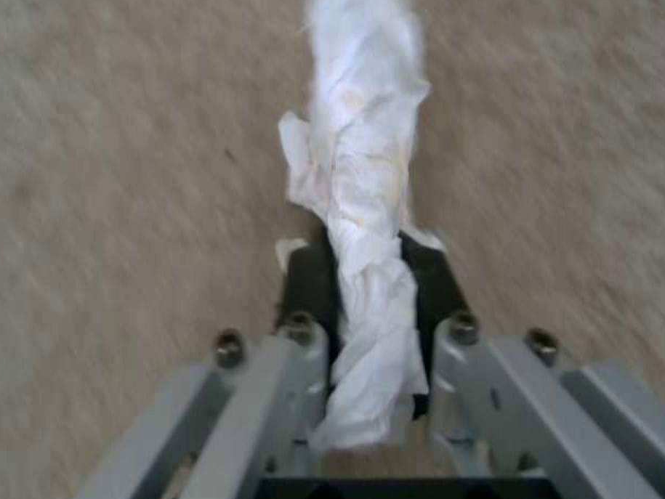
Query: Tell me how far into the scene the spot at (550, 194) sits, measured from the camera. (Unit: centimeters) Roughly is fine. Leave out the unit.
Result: 15
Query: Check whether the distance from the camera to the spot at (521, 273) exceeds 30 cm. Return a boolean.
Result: false
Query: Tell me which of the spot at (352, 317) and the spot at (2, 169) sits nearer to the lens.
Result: spot at (352, 317)
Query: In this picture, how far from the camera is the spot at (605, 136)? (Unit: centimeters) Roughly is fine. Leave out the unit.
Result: 15
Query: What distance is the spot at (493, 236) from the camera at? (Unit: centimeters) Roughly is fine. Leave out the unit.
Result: 15
